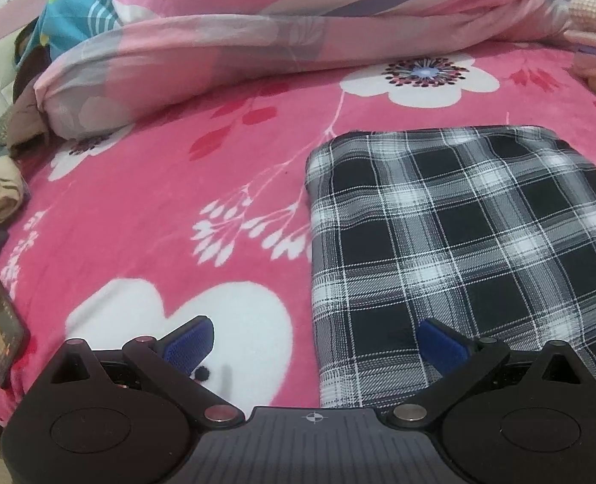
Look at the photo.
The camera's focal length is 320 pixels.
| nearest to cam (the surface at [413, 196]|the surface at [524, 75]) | the surface at [413, 196] |
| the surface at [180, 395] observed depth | 6.7 centimeters |
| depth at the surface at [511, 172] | 18.3 centimeters |
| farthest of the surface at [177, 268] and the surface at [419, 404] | the surface at [177, 268] |
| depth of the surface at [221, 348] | 18.8 centimeters |
